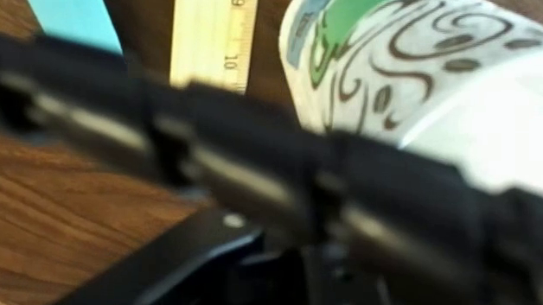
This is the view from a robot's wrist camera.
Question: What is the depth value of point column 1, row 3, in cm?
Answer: around 22.3 centimetres

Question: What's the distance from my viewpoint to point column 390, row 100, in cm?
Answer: around 14.4 centimetres

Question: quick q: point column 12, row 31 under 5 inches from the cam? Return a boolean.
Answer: false

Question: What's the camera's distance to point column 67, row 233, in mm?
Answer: around 284 millimetres

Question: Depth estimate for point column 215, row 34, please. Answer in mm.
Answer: around 241 millimetres

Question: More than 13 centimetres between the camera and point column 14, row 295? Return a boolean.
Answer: true

